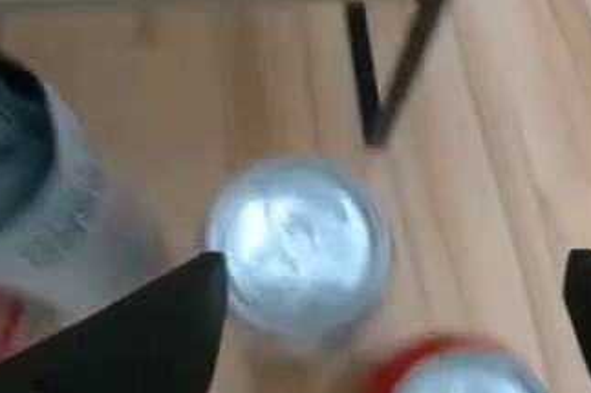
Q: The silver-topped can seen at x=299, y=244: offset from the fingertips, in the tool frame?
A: Go 25 mm to the left, 30 mm down and 66 mm forward.
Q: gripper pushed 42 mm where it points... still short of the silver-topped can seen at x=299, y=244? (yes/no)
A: Yes.
